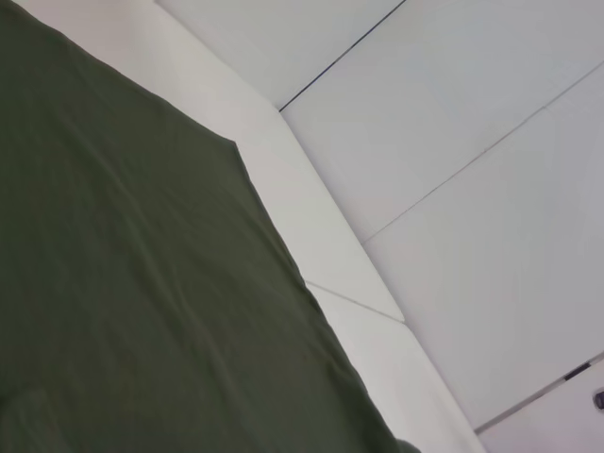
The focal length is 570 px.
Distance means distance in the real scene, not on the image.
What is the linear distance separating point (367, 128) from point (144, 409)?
0.920m

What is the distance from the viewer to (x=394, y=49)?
1180 mm

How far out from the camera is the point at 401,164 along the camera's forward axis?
1105mm

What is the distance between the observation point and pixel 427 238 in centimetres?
103.9

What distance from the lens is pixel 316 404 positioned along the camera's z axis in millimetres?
506

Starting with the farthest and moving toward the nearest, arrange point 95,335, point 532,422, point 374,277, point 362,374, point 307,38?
point 307,38
point 374,277
point 532,422
point 362,374
point 95,335

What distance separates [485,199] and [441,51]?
1.059 feet

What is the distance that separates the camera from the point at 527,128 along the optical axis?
100.4 centimetres

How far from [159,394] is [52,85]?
0.284 metres

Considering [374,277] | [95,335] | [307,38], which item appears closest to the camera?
[95,335]

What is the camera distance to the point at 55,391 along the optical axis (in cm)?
28.5

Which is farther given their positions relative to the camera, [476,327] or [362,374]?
[476,327]

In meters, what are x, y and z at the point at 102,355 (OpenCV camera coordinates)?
(-0.110, 0.071, 0.329)

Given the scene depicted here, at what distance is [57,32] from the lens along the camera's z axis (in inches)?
21.63

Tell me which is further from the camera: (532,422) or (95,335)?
(532,422)

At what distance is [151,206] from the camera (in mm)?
489

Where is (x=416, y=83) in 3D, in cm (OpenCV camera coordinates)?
(23.8, -28.8, 113.5)

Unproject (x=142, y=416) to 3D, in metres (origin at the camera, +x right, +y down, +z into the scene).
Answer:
(-0.085, 0.104, 0.323)

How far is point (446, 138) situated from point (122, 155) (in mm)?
721

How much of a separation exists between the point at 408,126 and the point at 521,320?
1.383 ft

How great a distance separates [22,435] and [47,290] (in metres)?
0.102

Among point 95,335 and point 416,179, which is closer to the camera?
point 95,335

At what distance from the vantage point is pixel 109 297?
0.367 metres
